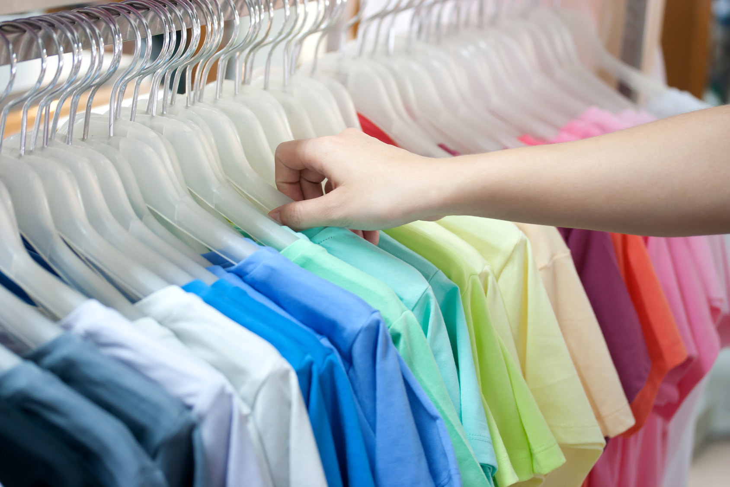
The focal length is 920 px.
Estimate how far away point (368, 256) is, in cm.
72.5
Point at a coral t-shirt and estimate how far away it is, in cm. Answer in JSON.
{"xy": [649, 321], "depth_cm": 93.7}
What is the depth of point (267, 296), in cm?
68.0
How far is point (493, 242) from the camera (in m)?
0.803
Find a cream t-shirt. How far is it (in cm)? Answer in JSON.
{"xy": [580, 328], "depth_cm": 85.2}
